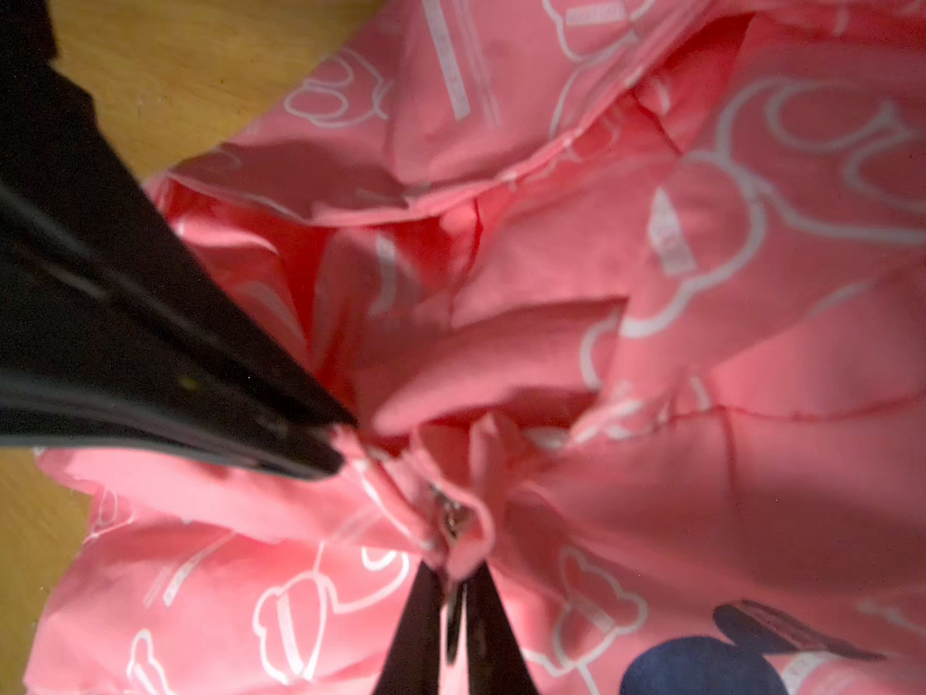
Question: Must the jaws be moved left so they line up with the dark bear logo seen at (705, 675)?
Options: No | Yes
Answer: No

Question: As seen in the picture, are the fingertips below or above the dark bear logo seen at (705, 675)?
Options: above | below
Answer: above

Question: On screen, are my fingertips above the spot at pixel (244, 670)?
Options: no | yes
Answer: yes

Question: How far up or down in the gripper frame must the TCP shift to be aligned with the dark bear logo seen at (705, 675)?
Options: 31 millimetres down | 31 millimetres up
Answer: 31 millimetres down

